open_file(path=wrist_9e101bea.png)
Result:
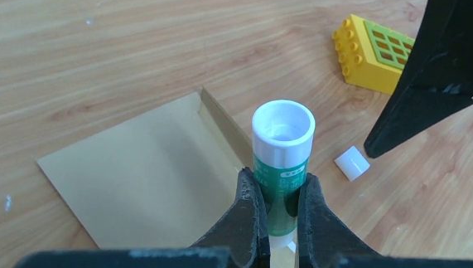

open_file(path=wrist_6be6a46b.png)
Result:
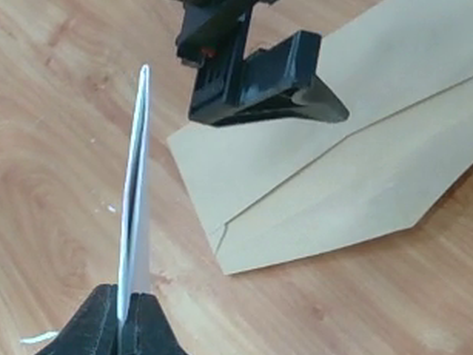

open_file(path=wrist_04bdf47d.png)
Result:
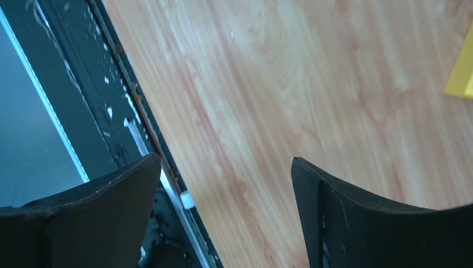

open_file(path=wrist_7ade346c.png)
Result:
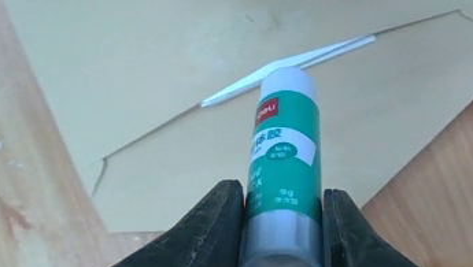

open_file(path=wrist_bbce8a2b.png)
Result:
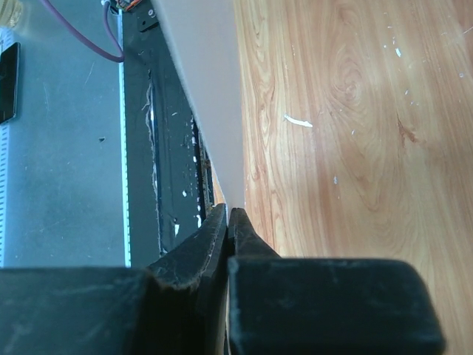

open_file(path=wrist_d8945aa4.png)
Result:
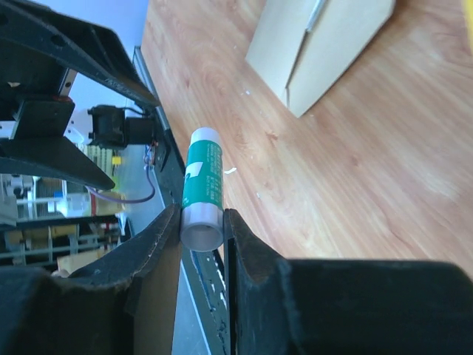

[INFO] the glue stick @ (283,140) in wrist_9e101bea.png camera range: 11.3 centimetres
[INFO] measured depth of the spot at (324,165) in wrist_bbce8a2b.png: 29.8 centimetres
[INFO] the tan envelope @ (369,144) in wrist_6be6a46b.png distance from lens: 42.4 centimetres
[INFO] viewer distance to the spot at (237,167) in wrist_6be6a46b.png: 45.3 centimetres
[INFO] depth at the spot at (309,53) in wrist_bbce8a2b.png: 32.0 centimetres
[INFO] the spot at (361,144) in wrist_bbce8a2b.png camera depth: 28.3 centimetres
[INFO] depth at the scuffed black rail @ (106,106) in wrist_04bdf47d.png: 33.0 centimetres
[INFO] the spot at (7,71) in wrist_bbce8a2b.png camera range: 66.4 centimetres
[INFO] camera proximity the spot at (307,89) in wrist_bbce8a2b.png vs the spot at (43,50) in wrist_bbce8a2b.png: the spot at (307,89) in wrist_bbce8a2b.png
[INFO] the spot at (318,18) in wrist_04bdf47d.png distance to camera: 26.8 centimetres
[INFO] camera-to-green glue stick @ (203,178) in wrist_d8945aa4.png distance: 14.7 centimetres
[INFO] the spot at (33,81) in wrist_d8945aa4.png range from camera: 24.5 centimetres
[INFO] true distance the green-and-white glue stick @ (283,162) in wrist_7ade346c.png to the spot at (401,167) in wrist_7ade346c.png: 16.5 centimetres
